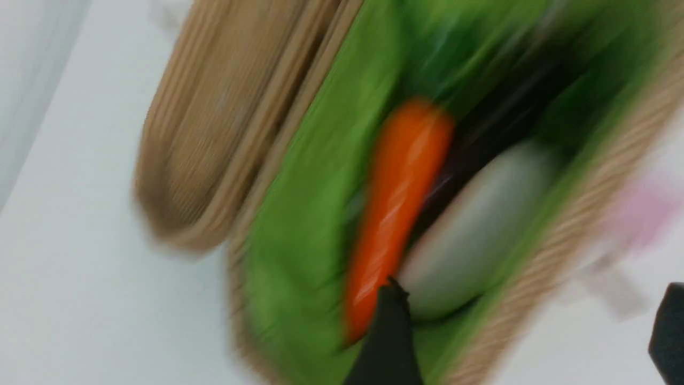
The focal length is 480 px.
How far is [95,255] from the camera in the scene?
0.526m

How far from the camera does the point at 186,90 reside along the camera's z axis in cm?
44.2

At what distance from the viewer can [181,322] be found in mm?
469

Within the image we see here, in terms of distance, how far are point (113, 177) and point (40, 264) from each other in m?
0.142

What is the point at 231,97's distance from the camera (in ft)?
1.388

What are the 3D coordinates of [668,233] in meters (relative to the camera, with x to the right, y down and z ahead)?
(0.215, 0.024, 0.321)

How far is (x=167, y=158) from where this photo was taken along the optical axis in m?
0.449

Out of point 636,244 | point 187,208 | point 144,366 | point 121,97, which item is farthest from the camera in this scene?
point 121,97

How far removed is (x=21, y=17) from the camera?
0.504m

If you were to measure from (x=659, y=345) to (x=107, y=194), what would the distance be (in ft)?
1.750

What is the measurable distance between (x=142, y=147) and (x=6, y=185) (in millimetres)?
277

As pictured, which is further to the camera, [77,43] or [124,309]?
[77,43]

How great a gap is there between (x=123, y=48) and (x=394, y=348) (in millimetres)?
556

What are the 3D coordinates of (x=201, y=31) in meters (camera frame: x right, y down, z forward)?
(-0.128, -0.150, 0.435)

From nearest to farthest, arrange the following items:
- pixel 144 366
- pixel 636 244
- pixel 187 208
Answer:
pixel 636 244
pixel 187 208
pixel 144 366

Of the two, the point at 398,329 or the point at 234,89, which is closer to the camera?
the point at 398,329

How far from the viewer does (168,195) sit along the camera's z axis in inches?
17.01

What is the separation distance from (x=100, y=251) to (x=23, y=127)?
0.197 metres

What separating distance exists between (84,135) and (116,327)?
0.726 feet

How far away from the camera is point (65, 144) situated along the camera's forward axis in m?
0.565

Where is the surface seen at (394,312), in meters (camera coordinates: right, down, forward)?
(0.010, 0.023, 0.099)

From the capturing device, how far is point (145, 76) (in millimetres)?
524

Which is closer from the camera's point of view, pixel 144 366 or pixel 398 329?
pixel 398 329
